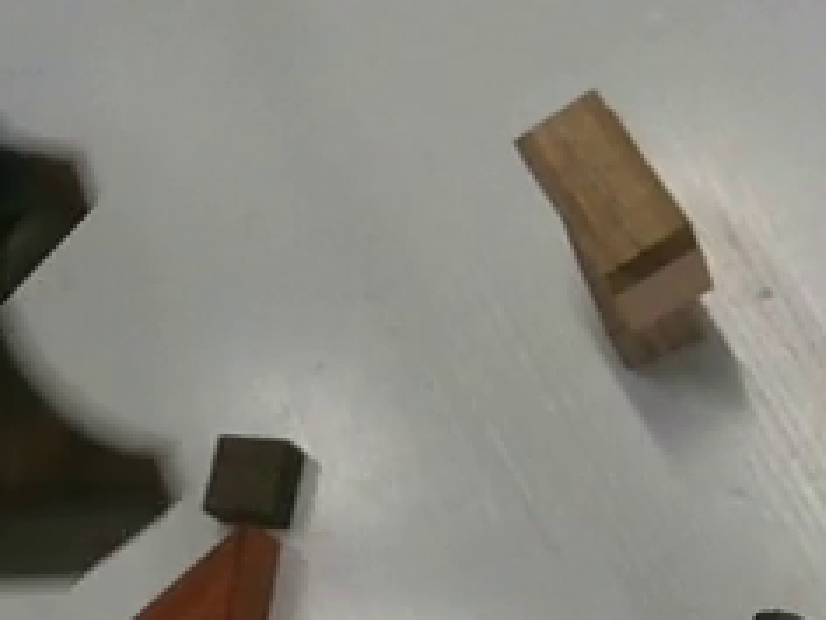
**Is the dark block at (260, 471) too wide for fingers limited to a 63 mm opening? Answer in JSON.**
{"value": false}

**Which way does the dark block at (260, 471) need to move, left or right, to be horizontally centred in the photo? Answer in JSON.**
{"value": "right"}

